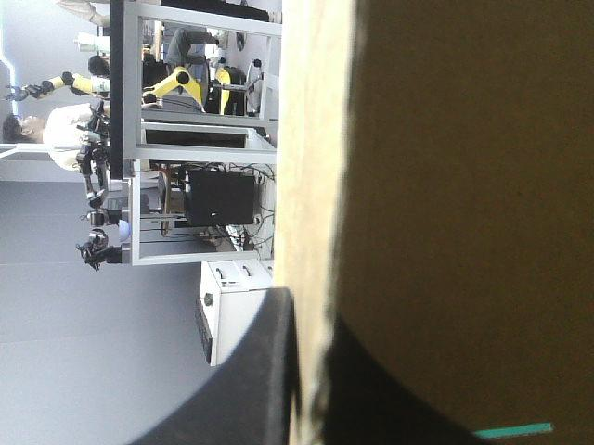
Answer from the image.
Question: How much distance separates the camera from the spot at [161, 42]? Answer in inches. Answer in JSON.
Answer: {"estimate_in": 138.4}

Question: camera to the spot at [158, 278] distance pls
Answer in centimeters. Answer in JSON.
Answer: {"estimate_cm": 320.8}

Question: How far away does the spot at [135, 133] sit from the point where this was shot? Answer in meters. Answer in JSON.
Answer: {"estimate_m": 1.716}

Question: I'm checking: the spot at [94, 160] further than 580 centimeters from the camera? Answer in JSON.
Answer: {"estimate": false}

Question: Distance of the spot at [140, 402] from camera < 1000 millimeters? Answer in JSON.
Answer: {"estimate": false}

